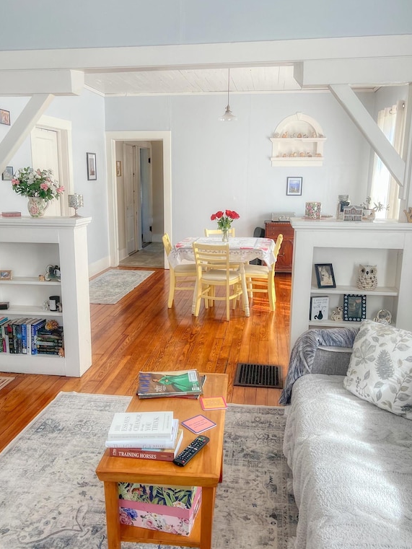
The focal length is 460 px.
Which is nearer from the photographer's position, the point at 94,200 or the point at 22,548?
the point at 22,548

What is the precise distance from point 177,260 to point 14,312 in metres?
2.03

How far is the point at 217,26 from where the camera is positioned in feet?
9.88

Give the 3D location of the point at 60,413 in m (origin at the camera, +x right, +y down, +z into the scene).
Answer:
(-0.95, 0.91, 2.98)

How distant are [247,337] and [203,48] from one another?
2543 mm

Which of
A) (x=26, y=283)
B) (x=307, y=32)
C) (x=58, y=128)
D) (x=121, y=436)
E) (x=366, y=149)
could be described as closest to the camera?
(x=121, y=436)

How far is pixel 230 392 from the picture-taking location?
330cm

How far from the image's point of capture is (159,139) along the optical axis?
7.16 metres

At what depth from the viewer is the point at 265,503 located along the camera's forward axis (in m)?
2.16

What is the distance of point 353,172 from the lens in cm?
692

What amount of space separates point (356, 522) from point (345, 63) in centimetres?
264

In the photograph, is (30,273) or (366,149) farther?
(366,149)

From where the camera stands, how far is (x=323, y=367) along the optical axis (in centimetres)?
257

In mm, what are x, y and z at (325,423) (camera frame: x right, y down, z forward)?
(533, 669, 2046)

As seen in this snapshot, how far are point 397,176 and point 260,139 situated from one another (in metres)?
4.27

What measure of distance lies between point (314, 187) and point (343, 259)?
403 centimetres

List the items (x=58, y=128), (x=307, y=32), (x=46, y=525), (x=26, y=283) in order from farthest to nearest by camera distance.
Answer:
1. (x=58, y=128)
2. (x=26, y=283)
3. (x=307, y=32)
4. (x=46, y=525)

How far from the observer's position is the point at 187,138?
7130 millimetres

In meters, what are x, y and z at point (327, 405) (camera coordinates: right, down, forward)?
(0.58, 0.63, 2.20)

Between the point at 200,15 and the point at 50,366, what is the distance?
2.78 metres

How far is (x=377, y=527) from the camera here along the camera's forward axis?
145 centimetres

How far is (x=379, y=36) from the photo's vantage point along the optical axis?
2.87 meters

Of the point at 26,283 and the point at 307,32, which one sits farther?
the point at 26,283
